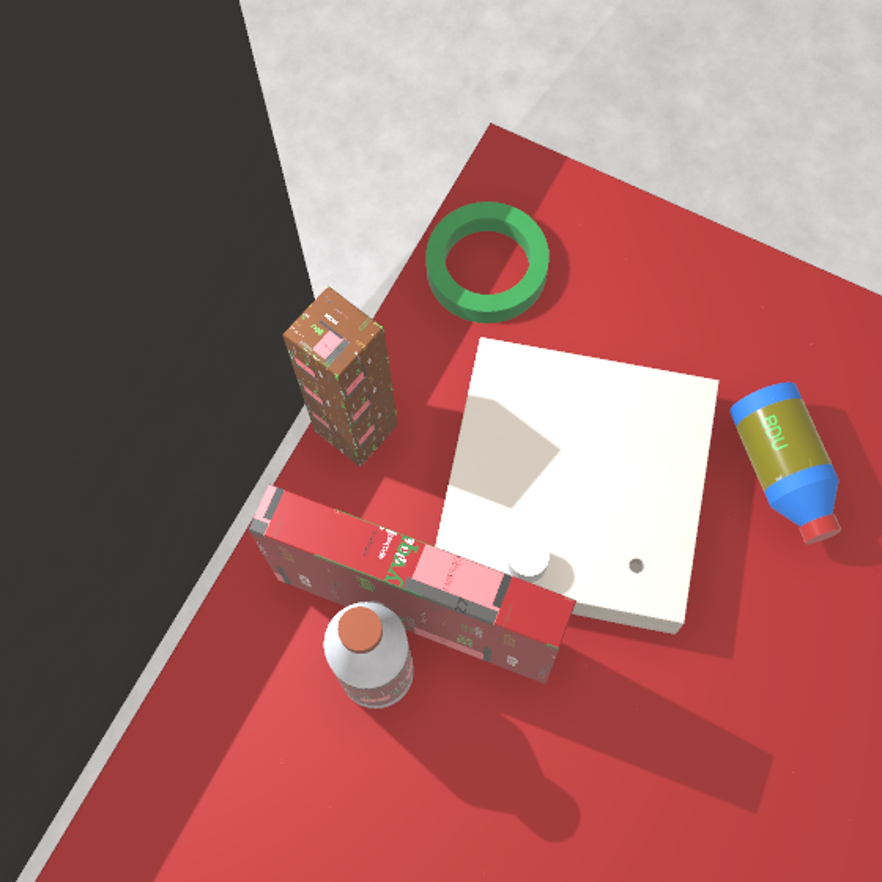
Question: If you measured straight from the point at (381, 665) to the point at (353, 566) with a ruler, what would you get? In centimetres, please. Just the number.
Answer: 7

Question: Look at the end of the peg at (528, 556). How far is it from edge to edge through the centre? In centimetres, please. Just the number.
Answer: 3

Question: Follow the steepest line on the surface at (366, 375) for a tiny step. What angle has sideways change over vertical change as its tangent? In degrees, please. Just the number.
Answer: 0

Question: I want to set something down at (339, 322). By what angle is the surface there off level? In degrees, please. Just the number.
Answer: 0

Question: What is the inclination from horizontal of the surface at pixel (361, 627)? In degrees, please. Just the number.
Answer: 0

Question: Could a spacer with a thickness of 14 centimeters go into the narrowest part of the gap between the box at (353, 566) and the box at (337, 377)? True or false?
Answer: False.

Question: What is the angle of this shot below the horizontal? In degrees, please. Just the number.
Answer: 70

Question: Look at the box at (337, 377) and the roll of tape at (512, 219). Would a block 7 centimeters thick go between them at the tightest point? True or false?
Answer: True.

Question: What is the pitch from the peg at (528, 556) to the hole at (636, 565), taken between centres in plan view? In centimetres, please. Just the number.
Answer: 9

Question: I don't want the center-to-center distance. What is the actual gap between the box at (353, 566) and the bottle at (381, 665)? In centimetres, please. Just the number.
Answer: 1

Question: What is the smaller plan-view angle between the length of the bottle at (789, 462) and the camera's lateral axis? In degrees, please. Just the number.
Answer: 72

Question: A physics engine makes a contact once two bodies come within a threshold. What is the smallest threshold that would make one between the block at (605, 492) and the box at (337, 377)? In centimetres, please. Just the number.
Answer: 6

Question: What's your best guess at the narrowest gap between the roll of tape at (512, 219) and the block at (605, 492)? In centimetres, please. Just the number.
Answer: 3

